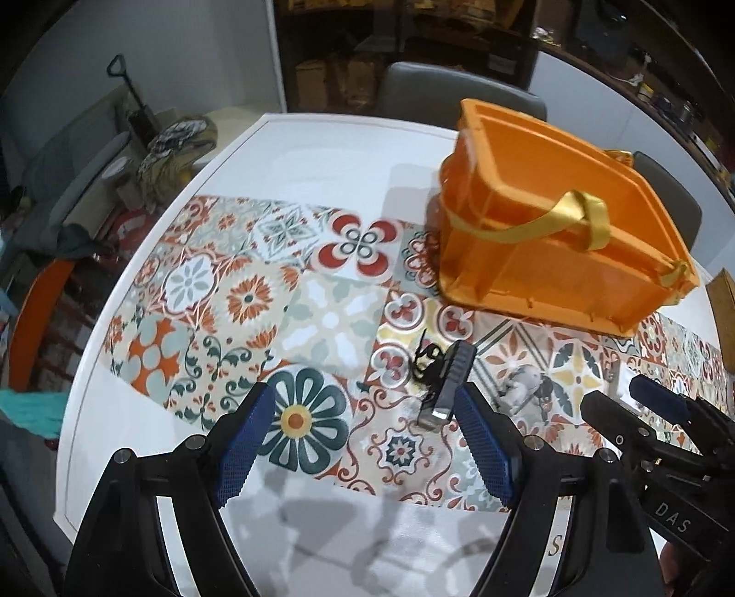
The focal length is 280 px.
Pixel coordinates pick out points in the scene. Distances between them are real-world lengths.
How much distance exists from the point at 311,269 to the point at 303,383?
122 millimetres

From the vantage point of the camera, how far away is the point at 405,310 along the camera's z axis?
27.3 cm

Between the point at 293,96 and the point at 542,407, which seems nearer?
the point at 542,407

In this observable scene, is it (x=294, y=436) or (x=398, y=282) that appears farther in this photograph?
(x=398, y=282)

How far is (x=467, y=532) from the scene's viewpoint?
0.582 ft

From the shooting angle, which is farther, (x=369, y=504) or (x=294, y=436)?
(x=294, y=436)

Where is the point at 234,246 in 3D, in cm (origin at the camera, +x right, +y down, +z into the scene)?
(-15.8, -8.0, 31.4)

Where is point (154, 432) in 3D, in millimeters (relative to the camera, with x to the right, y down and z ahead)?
(-214, 123, 210)

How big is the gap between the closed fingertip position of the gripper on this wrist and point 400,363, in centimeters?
12.4

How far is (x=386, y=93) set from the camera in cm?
46.2

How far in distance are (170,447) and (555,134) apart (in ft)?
1.765

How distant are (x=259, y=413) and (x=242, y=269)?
24.0 cm

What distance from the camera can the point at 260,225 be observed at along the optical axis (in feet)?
1.080

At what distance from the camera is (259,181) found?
0.374 m

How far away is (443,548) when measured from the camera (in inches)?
6.75

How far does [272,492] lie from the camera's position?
196mm

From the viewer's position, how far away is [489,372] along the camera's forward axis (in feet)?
0.802

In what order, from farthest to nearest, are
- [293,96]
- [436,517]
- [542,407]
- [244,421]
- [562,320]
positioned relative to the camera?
[293,96] → [562,320] → [542,407] → [436,517] → [244,421]

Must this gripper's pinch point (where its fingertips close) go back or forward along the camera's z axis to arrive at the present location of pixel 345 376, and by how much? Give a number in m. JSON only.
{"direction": "forward", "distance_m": 0.114}

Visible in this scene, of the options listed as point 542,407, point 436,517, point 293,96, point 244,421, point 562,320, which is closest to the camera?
point 244,421

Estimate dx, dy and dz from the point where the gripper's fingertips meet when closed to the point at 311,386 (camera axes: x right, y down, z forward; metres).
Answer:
(-0.046, 0.030, 0.109)

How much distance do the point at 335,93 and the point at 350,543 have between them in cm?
127.8

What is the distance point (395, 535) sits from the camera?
0.180 meters

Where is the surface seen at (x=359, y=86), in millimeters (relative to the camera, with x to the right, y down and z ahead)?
(-19, -871, 833)

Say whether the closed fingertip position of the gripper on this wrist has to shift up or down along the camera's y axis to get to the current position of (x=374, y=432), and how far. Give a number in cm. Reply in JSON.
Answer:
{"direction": "down", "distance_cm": 6.6}

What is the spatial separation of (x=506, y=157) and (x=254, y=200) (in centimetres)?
33.7

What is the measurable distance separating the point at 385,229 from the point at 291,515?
313mm
